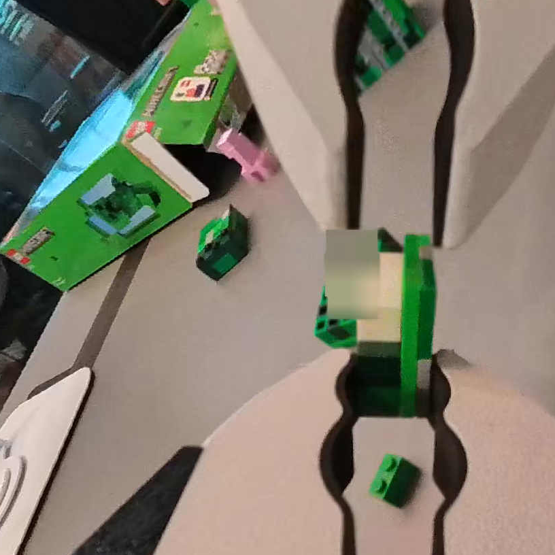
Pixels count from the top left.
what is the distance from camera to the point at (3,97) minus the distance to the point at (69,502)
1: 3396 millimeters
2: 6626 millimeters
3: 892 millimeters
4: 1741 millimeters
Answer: 1
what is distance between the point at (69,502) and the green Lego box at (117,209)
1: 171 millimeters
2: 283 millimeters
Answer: 2
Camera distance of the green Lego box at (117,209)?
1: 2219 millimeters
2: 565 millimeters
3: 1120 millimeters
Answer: 2
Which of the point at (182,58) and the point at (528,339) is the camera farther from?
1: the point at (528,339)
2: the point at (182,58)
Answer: 2
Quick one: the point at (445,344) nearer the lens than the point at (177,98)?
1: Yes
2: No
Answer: 1
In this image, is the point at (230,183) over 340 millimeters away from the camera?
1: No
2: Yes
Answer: 2
